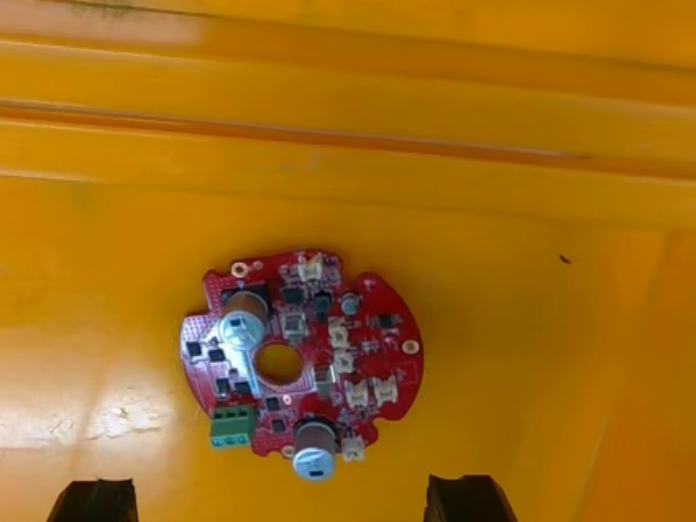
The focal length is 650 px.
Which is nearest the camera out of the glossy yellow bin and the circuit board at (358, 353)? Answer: The glossy yellow bin.
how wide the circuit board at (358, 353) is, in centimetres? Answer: I'd put it at 9.2cm.
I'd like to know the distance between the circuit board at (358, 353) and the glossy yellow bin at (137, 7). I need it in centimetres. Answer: Just about 14.5cm.
